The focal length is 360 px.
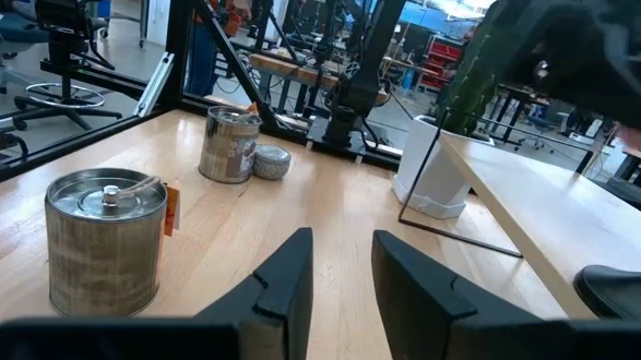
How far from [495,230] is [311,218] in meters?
0.338

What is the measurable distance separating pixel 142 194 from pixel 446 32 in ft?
12.952

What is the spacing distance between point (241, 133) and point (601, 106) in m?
0.375

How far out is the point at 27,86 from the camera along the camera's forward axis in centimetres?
240.1

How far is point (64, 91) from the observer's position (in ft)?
8.107

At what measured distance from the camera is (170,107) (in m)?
0.731

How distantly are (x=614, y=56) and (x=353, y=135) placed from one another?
0.561 m

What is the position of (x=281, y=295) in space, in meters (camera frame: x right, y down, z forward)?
(-0.007, 0.021, 0.065)

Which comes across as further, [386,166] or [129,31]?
[129,31]

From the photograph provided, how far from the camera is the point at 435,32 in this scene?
3634 millimetres

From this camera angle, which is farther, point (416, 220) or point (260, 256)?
point (416, 220)

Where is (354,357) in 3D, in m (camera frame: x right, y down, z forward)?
(0.027, 0.143, 0.284)

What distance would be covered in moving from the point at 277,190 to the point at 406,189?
0.721 feet

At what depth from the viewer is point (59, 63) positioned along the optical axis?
0.724m

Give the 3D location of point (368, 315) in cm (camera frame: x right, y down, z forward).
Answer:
(4.5, 12.8, 33.2)

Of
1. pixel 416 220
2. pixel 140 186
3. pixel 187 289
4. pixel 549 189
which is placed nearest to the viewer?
pixel 140 186

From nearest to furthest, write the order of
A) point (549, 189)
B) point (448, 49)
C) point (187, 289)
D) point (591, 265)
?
point (591, 265)
point (187, 289)
point (549, 189)
point (448, 49)

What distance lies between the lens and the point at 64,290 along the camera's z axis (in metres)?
0.236

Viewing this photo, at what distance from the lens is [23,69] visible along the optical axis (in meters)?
2.659

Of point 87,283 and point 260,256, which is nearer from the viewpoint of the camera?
point 87,283

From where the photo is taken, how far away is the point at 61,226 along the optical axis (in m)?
0.218

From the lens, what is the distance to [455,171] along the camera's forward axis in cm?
55.0

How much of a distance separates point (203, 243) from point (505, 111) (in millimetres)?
4303
